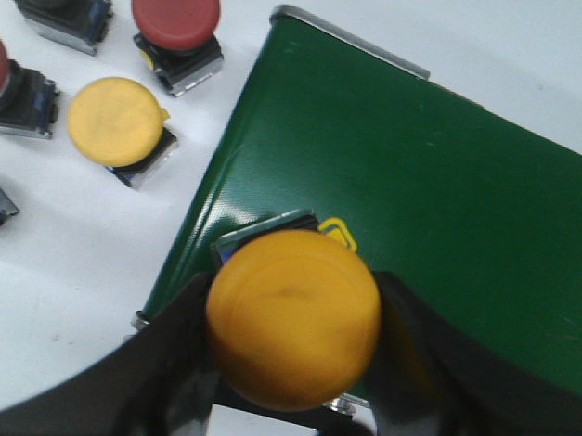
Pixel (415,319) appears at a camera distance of 0.094 meters.
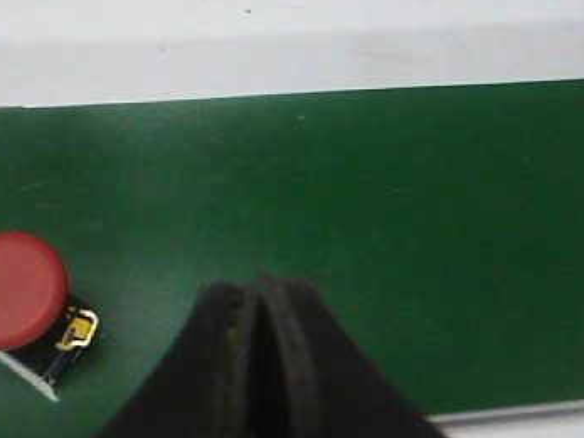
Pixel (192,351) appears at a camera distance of 0.096 meters.
